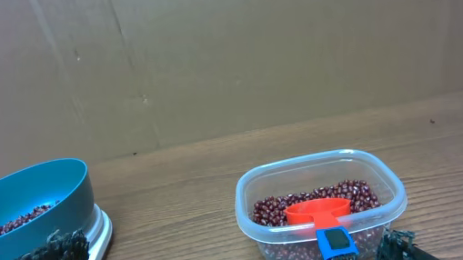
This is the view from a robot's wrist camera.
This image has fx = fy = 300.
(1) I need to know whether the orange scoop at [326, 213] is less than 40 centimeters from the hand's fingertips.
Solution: yep
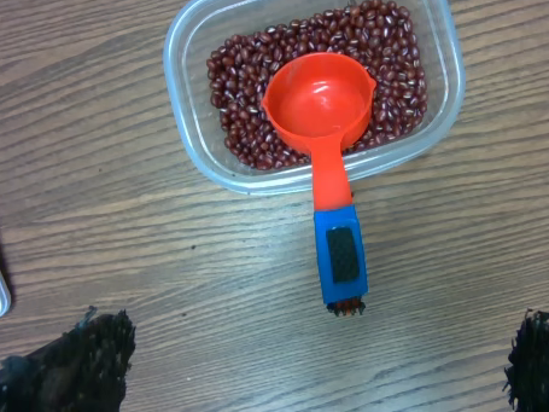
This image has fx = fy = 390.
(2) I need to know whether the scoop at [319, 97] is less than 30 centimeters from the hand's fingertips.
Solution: yep
